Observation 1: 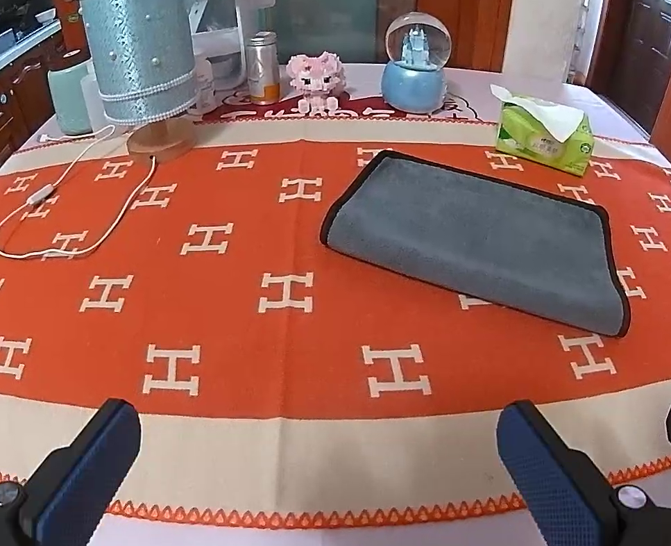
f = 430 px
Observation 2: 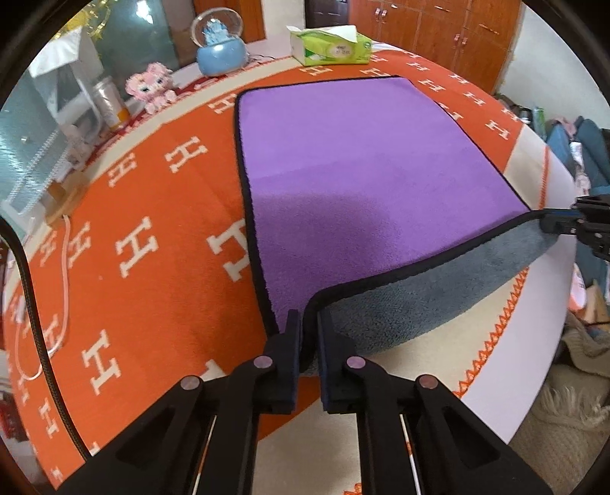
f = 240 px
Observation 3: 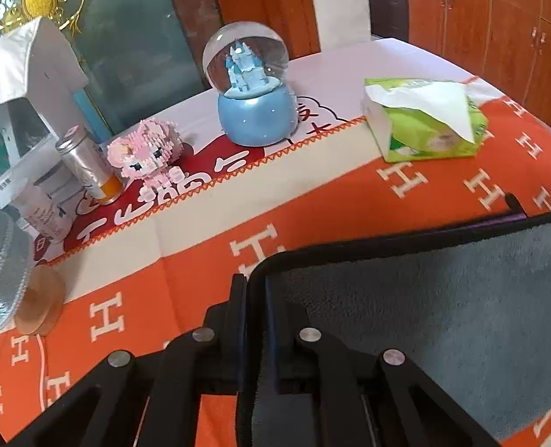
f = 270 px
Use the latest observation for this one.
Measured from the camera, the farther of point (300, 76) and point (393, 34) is point (393, 34).
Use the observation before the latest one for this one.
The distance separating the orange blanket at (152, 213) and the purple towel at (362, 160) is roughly 20 centimetres.
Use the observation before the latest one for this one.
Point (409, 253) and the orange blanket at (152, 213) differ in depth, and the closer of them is point (409, 253).
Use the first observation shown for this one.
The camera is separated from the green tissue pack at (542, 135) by 49 centimetres.
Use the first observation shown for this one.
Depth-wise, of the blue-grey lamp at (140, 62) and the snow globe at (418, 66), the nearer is the blue-grey lamp.
